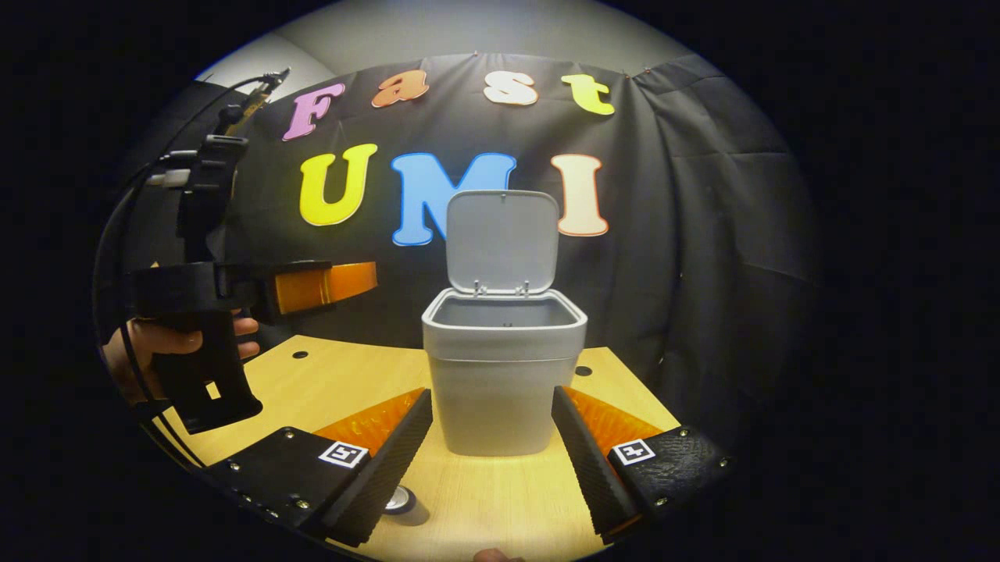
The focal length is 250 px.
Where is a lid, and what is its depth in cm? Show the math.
Position in the image: (501, 244)
Edge pixels: (446, 240), (557, 243)
Size in the image = sqrt((557 - 446)^2 + (243 - 240)^2) = 111 px
True size: about 19.5 cm
Depth = focal length * true size / size in the image = 250 * 19.5 / 111 = 43.9 cm
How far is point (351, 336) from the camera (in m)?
0.72
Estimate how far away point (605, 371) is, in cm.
63.4
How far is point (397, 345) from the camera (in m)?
0.73
